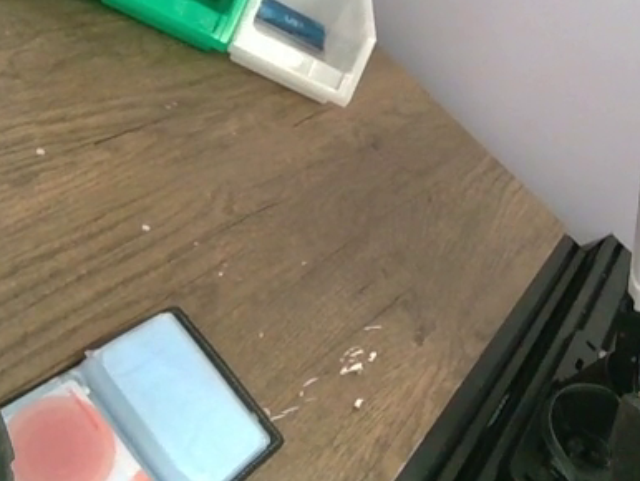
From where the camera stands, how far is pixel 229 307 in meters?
0.42

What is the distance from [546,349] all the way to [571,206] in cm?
26.4

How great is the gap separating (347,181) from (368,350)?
0.17 m

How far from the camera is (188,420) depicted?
34.9 cm

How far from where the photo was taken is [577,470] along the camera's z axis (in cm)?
47.4

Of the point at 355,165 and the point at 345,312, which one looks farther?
the point at 355,165

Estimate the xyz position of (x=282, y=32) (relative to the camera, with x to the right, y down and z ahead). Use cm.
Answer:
(-3.9, -21.4, 65.7)

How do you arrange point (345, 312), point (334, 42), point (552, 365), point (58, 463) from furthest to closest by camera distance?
point (334, 42) > point (552, 365) > point (345, 312) > point (58, 463)

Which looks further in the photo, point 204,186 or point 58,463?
point 204,186

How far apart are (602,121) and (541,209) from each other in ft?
0.39

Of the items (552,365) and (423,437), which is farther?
(552,365)

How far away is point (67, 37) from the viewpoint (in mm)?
498

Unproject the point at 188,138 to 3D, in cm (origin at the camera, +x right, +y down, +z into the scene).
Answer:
(-10.2, -7.9, 50.0)

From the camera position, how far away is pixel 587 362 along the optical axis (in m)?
0.56

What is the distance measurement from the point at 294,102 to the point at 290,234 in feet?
0.54

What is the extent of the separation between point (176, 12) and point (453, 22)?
0.36 metres

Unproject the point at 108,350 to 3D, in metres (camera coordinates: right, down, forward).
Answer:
(-0.113, 0.059, 0.349)

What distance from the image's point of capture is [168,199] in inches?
17.78

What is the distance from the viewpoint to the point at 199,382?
14.41 inches

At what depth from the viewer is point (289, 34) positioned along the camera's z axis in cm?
66.1

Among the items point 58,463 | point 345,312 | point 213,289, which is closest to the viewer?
point 58,463

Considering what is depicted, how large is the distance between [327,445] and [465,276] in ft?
0.76

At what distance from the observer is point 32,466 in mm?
299
